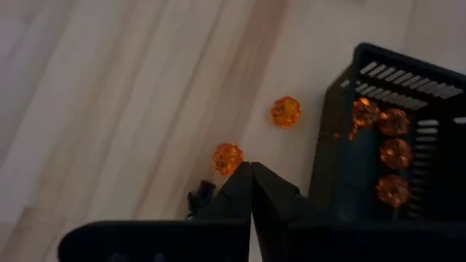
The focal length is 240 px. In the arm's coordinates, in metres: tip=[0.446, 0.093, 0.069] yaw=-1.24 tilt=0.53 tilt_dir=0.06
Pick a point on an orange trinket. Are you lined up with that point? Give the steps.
Orange trinket: pixel (227, 158)
Going straight down, the gripper lands at: (234, 173)
Error right in the image ≈ -0.007 m
Error up in the image ≈ 0.010 m
Image right, in the arm's axes = (cos(yaw), sin(yaw)) = (cos(-1.24), sin(-1.24)) = (0.325, -0.946)
Image up, in the arm's axes = (-sin(yaw), cos(yaw)) = (0.946, 0.325)
Move = error right × image right + error up × image up = -0.007 × (0.325, -0.946) + 0.010 × (0.946, 0.325) = (0.007, 0.010) m
Goal = tip + move = (0.446, 0.093) + (0.007, 0.010) = (0.453, 0.103) m
Distance to move = √(0.007² + 0.010²) = 0.012 m
Lined up (within 0.02 m)? 0.012 < 0.02, so yes
